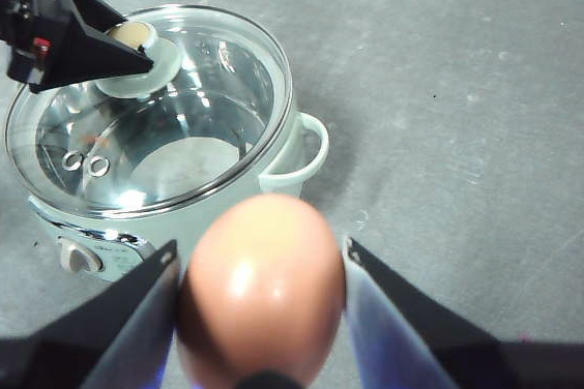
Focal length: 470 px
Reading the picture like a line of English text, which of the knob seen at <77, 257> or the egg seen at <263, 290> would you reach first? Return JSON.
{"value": "the knob"}
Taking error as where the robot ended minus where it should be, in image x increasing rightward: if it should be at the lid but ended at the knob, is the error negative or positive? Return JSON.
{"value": "negative"}
